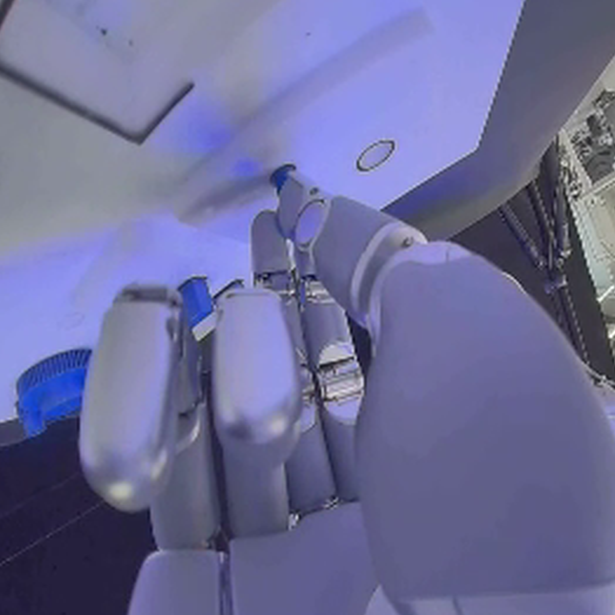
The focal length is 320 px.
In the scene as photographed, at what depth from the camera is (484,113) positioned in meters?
0.166

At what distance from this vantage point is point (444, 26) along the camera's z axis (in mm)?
90

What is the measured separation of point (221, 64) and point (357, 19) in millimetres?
40

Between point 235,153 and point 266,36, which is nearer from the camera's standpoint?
point 266,36

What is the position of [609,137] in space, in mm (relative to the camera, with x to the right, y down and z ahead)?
(2931, -1455, 2035)

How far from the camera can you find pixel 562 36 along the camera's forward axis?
0.364 ft

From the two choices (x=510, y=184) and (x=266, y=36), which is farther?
(x=510, y=184)

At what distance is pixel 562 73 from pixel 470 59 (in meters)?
0.116

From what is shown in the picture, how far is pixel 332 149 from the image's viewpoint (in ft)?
0.437

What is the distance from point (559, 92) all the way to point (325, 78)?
0.722ft

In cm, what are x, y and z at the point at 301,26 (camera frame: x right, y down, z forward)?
(-0.5, -6.0, 7.4)

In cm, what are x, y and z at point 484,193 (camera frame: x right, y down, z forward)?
(24.0, -13.1, 38.2)

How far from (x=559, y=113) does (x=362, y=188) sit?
227mm

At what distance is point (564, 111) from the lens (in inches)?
8.62

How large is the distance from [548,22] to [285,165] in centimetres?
13.9

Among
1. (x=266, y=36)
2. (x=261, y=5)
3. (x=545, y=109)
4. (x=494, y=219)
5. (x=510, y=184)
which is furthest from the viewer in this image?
(x=494, y=219)

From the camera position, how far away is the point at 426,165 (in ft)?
0.655

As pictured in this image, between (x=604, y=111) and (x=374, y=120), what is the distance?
3.729 meters

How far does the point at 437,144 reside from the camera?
179mm

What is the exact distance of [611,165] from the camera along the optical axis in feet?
6.918

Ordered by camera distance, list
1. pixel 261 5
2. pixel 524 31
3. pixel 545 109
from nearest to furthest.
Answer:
pixel 261 5 → pixel 524 31 → pixel 545 109

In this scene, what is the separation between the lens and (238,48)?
0.240ft

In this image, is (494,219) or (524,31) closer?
(524,31)
